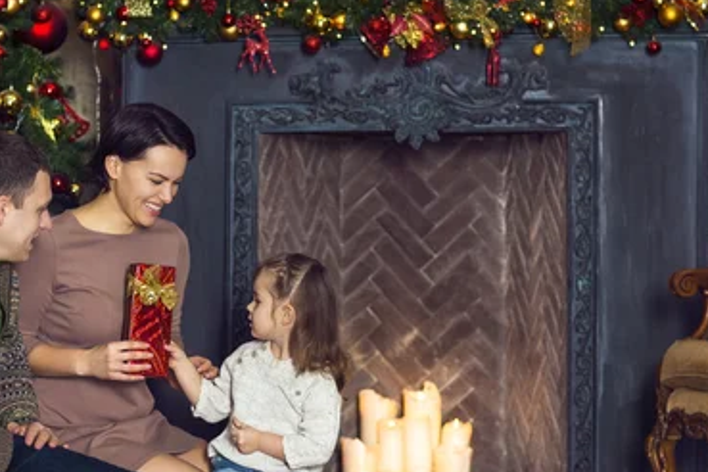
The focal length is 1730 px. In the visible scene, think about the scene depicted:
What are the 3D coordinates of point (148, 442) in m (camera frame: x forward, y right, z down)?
(4.52, -0.54, 0.54)

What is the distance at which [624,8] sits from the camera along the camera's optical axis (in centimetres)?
526

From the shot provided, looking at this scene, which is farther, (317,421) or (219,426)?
(219,426)

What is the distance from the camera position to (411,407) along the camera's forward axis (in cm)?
561

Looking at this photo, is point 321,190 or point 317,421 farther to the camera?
point 321,190

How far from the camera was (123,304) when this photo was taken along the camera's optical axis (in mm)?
4433

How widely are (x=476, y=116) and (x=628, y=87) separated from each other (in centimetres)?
48

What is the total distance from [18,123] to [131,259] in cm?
102

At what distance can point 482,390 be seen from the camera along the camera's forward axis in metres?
5.80

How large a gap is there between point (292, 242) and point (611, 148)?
1058 millimetres

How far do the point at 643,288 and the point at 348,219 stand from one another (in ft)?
3.48

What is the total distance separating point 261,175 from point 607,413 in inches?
51.2

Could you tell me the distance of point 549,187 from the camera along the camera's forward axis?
5501 mm

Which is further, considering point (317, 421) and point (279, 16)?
point (279, 16)

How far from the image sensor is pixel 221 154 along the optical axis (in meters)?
5.36

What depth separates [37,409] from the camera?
165 inches

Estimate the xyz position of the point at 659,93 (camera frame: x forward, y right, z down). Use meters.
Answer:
(5.39, 0.94, -0.44)

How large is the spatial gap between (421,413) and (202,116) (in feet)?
3.93

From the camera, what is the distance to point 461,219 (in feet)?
19.0

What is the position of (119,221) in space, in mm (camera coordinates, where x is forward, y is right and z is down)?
(4486, -611, -38)

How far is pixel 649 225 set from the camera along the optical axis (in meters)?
5.38
